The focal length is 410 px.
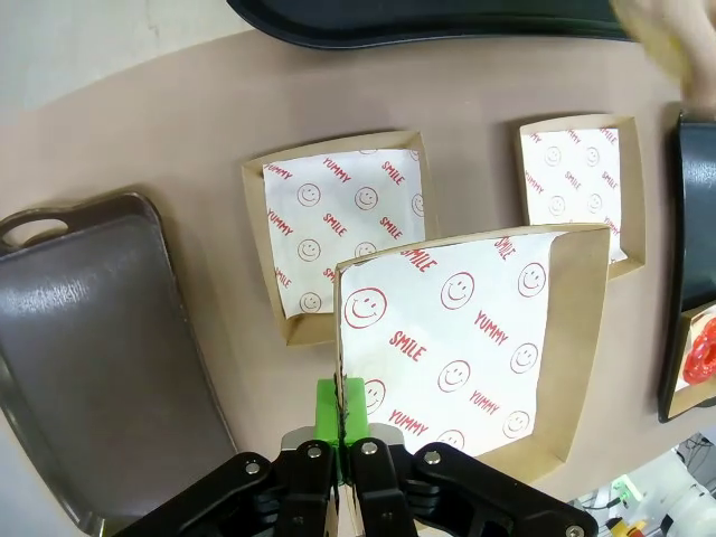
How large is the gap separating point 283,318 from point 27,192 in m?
0.272

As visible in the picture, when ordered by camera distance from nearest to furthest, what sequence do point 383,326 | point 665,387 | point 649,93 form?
point 383,326 → point 649,93 → point 665,387

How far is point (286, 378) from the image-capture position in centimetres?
34.6

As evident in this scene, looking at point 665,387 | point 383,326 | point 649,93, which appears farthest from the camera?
point 665,387

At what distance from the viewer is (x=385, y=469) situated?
9.0 centimetres

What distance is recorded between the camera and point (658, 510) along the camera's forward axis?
51.8 cm

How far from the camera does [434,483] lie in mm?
90

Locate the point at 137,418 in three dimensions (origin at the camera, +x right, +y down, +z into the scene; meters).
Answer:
(-0.218, 0.144, 0.342)

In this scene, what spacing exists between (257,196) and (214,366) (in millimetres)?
155

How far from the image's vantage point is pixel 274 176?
29.9 cm

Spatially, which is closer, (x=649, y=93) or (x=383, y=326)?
(x=383, y=326)

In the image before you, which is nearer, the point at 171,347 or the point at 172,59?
the point at 172,59

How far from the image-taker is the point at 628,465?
439 mm

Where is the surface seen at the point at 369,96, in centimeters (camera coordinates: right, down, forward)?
(1.0, -13.6, 29.1)

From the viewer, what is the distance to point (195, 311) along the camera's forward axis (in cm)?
32.4

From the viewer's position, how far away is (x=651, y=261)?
1.157 ft

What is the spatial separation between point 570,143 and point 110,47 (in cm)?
40.7

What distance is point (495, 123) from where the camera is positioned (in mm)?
304

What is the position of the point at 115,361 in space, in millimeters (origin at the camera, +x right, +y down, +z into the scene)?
(-225, 82, 325)

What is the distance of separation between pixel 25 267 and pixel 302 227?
0.913 ft

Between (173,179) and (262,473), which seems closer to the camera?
(262,473)

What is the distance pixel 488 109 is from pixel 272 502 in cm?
31.2

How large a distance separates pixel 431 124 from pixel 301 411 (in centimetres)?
27.3
